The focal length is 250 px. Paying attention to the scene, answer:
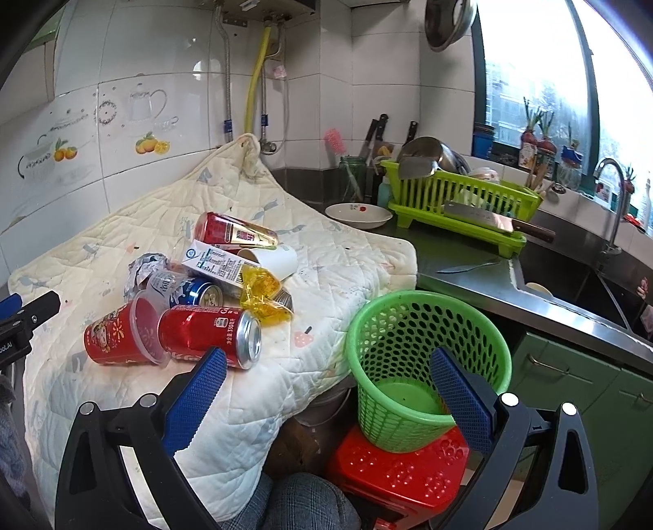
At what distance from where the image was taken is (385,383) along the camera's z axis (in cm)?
54.5

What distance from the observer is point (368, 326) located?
429 mm

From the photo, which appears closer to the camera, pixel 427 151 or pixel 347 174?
pixel 427 151

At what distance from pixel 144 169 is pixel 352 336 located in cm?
62.0

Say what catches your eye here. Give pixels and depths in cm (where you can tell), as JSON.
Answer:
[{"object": "red cup", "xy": [118, 334], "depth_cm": 20.6}, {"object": "green mesh basket", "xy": [425, 347]}, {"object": "white bowl", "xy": [359, 213], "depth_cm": 72.7}, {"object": "green dish rack", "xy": [461, 199], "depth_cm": 53.6}, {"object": "red stool", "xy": [400, 469], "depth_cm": 37.1}, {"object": "sink", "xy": [571, 277]}]

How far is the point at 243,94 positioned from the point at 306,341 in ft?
2.48

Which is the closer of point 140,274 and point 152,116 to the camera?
point 140,274

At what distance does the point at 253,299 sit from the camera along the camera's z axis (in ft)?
0.91

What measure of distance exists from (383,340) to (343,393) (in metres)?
0.39

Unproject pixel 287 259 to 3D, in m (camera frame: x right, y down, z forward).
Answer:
(-0.059, -0.027, 0.390)

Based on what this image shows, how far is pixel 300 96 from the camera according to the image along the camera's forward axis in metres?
0.71

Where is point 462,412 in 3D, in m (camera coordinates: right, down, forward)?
(0.051, 0.050, 0.074)

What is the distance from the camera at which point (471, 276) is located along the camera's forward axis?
17.91 inches

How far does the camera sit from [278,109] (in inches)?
29.03

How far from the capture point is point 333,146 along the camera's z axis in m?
0.78

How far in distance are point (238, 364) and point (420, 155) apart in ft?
2.07

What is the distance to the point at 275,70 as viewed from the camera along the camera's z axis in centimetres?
63.3

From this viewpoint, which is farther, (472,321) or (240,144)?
(240,144)
